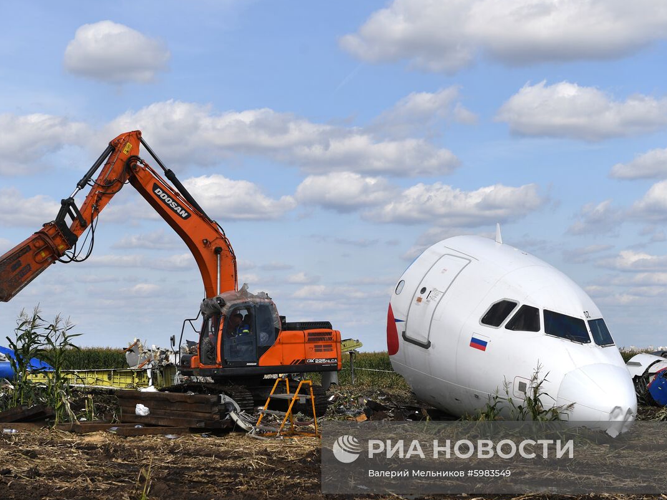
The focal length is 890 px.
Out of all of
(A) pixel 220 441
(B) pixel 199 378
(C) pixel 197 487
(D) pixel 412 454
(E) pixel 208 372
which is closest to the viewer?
(C) pixel 197 487

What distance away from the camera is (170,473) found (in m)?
12.0

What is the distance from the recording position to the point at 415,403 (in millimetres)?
21619

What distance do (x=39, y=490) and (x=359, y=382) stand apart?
23282 millimetres

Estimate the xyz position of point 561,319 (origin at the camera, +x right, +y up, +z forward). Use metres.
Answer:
(3.70, -1.13, 14.38)

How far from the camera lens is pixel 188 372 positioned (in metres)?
19.4

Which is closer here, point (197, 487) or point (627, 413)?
point (197, 487)

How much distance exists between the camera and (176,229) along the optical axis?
22816 mm

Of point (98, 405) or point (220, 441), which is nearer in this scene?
point (220, 441)

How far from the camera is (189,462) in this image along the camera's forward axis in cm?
1321

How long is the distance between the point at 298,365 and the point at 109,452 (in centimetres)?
630

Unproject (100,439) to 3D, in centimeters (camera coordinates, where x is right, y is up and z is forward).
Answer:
(-422, -344, 1596)

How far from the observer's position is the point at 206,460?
13329 millimetres

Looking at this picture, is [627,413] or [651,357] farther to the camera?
[651,357]

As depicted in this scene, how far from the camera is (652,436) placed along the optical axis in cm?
1572

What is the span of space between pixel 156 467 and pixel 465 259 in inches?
275

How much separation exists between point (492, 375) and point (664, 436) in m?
3.87

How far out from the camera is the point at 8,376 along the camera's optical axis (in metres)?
25.4

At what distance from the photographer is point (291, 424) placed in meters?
17.2

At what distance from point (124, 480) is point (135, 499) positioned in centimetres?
208

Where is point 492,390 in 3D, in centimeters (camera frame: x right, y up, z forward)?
(259, -229, 1443)

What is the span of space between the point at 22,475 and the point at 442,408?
795 centimetres

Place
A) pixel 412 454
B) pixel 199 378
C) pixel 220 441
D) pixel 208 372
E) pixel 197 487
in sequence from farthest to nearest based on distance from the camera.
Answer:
pixel 199 378
pixel 208 372
pixel 220 441
pixel 412 454
pixel 197 487
